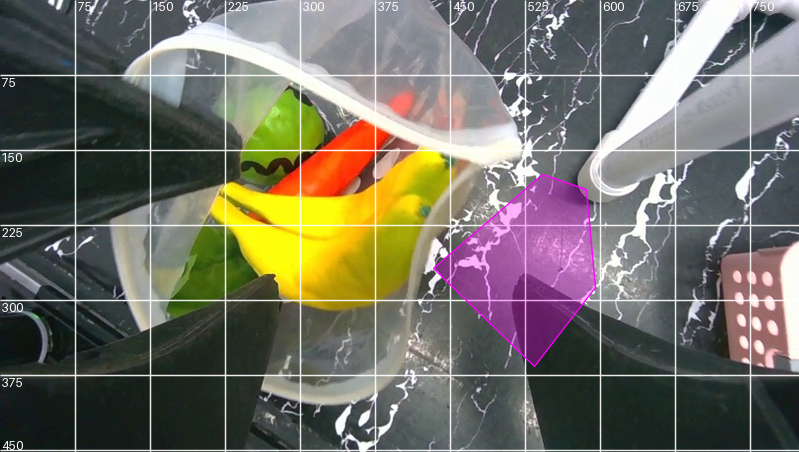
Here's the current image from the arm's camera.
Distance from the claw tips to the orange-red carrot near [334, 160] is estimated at 15.8 cm.
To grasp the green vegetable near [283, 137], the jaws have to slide left.
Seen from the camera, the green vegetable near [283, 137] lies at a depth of 28.8 cm.
